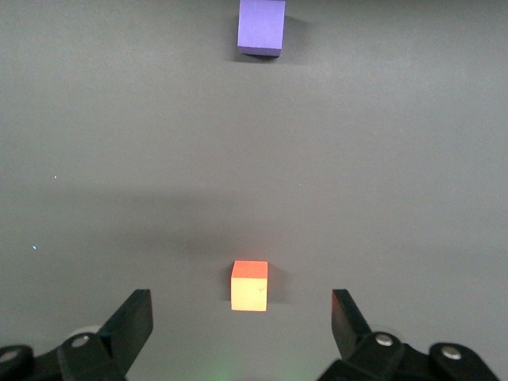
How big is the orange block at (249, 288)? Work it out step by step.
Actual size ≈ 8.3 cm
Edge pixels: (249, 261), (249, 310)
Apparent size = 310 − 261 = 49 px
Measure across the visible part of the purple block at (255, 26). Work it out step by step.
Actual size ≈ 6.0 cm
Edge pixels: (238, 25), (282, 28)
Apparent size = √((282 − 238)² + (28 − 25)²) = 44 px
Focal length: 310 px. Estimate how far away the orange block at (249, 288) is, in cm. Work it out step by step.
Distance from the camera = focal length × actual size / apparent size = 310 × 8.3 / 49 = 52.5 cm
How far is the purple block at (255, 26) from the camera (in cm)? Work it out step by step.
Distance from the camera = focal length × actual size / apparent size = 310 × 6.0 / 44 = 42.3 cm
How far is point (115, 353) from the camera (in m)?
0.117
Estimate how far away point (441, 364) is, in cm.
9.1
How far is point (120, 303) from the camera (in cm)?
59.8
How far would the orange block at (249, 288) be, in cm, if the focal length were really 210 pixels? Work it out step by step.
Distance from the camera = focal length × actual size / apparent size = 210 × 8.3 / 49 = 35.6 cm
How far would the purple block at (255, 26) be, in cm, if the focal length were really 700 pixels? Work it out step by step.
Distance from the camera = focal length × actual size / apparent size = 700 × 6.0 / 44 = 95.5 cm
